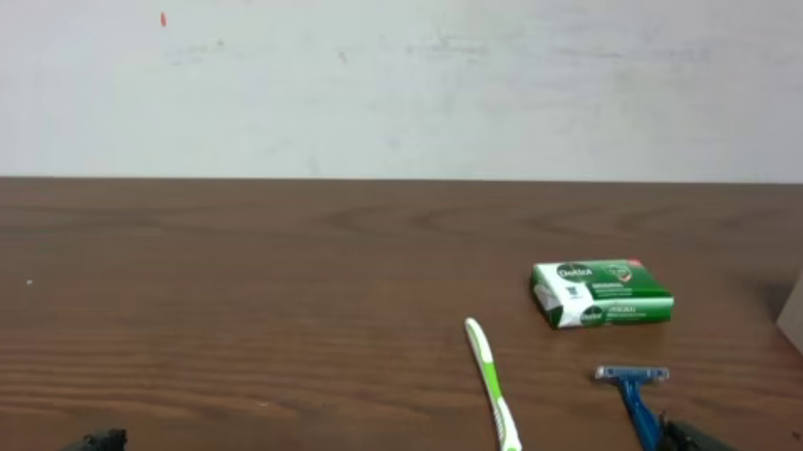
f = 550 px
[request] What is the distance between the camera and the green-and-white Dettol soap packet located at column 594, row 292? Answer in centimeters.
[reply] 38.4 centimeters
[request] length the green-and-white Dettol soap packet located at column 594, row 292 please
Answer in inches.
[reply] 3.6 inches
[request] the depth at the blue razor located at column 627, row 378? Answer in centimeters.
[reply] 33.8 centimeters
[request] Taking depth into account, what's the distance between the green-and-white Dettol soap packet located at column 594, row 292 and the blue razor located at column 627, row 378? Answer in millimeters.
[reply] 68 millimeters
